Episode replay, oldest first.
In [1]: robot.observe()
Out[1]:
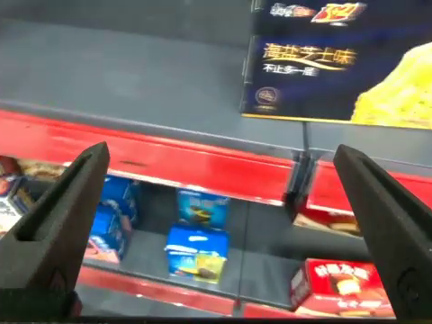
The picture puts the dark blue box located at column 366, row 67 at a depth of twenty-one centimetres.
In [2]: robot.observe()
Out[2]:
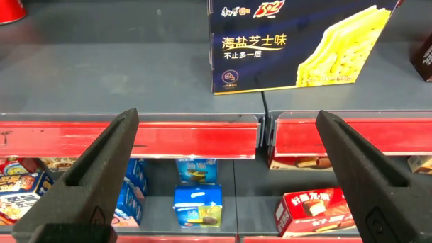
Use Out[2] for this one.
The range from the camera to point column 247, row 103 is twenty-five centimetres.
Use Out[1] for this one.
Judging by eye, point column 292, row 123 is twenty-five centimetres from the camera.
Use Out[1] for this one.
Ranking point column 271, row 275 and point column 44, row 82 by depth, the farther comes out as point column 271, row 275.
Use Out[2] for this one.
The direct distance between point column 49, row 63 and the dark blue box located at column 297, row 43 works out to thirty centimetres.
